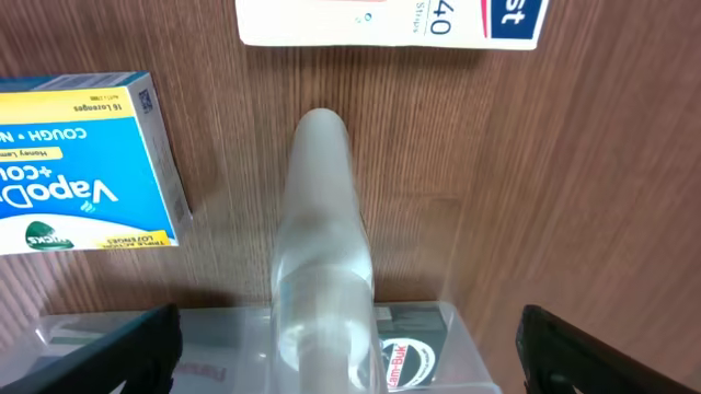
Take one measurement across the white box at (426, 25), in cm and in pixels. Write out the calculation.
True size: about 10.9 cm
Edge pixels: (238, 25), (542, 25)
Size in pixels = 542 - 238 = 304 px
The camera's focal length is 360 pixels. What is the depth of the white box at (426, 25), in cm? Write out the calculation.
Distance from the camera = focal length * true size / size in pixels = 360 * 10.9 / 304 = 12.9 cm
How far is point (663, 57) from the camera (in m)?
0.181
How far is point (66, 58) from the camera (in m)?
0.154
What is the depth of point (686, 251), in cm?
26.1
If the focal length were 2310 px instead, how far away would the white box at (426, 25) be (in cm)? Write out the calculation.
Distance from the camera = focal length * true size / size in pixels = 2310 * 10.9 / 304 = 82.8 cm
